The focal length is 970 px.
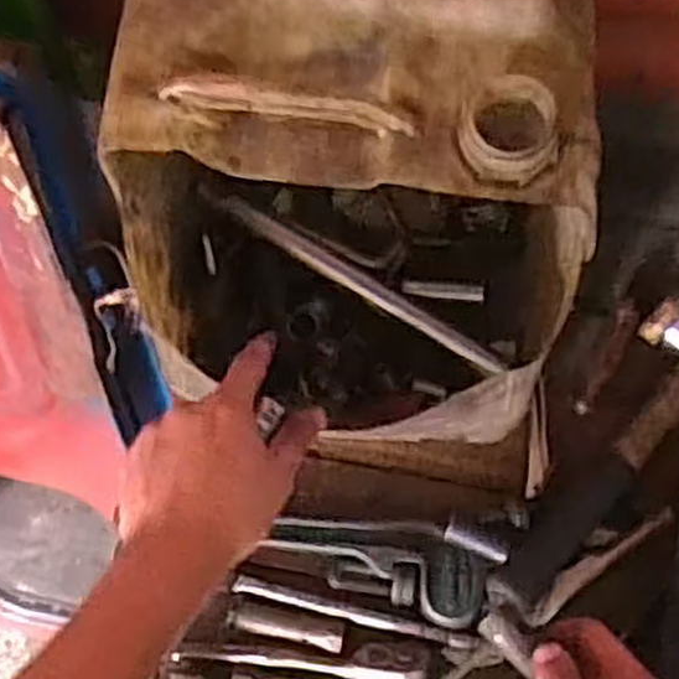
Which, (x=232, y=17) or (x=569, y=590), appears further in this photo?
(x=569, y=590)

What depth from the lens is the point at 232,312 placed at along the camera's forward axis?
753 mm

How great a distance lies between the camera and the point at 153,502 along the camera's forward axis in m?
0.50

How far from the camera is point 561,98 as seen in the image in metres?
0.56

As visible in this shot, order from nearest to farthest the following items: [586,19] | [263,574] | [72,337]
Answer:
[586,19] < [72,337] < [263,574]

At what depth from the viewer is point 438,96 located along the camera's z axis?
562 mm

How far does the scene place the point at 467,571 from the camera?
0.71 meters

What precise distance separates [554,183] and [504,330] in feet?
0.83

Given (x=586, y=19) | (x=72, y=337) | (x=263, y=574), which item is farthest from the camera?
(x=263, y=574)

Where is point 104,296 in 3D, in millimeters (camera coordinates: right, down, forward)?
(-158, -28, 653)

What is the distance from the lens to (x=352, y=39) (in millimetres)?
576

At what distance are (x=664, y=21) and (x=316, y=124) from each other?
248 mm

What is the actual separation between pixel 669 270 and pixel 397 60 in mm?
376

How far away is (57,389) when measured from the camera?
74.8 centimetres

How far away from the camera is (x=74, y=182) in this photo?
64.8 cm

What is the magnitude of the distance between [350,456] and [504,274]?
0.20 m

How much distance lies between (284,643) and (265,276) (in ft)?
0.93

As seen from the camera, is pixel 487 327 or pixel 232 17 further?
pixel 487 327

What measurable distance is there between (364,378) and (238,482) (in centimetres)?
30.1

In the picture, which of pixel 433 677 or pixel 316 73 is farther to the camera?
pixel 433 677

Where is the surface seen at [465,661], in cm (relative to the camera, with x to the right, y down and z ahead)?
(9.3, 23.9, 70.9)

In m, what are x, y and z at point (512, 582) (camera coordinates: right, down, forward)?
(0.123, 0.173, 0.682)

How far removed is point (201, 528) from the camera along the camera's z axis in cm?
48.4
